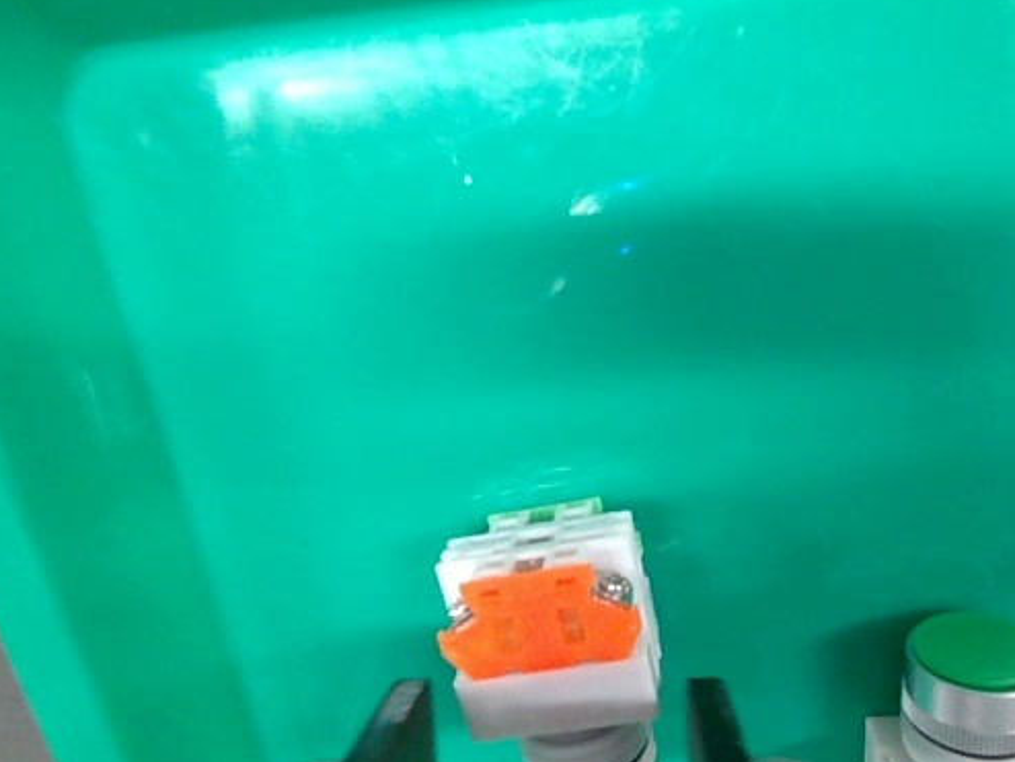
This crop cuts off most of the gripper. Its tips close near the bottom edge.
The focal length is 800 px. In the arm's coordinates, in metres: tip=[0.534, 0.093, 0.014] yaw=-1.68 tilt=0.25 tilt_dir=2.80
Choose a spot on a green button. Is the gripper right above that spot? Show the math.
Green button: at (985, 652)
Spot straight below the gripper: (560, 755)
Offset right in the image ≈ 0.084 m
Offset up in the image ≈ 0.023 m
Image right, in the arm's axes = (cos(yaw), sin(yaw)) = (cos(-1.68), sin(-1.68)) = (-0.109, -0.994)
Image up, in the arm's axes = (-sin(yaw), cos(yaw)) = (0.994, -0.109)
Move = offset right * image right + offset up * image up = 0.084 * (-0.109, -0.994) + 0.023 * (0.994, -0.109) = (0.014, -0.086) m
New position = tip + move = (0.534, 0.093) + (0.014, -0.086) = (0.548, 0.007) m
Length of the move = sqrt(0.014^2 + (-0.086)^2) = 0.087 m
Lined up (within 0.02 m)? 0.087 >= 0.02, so no
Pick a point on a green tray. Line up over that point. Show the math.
Green tray: at (847, 265)
Spot straight below the gripper: (560, 755)
Offset right in the image ≈ 0.054 m
Offset up in the image ≈ 0.096 m
Image right, in the arm's axes = (cos(yaw), sin(yaw)) = (cos(-1.68), sin(-1.68)) = (-0.109, -0.994)
Image up, in the arm's axes = (-sin(yaw), cos(yaw)) = (0.994, -0.109)
Move = offset right * image right + offset up * image up = 0.054 * (-0.109, -0.994) + 0.096 * (0.994, -0.109) = (0.090, -0.064) m
New position = tip + move = (0.534, 0.093) + (0.090, -0.064) = (0.624, 0.029) m
Length of the move = sqrt(0.090^2 + (-0.064)^2) = 0.110 m
Already lined up (within 0.02 m)? 0.110 >= 0.02, so no
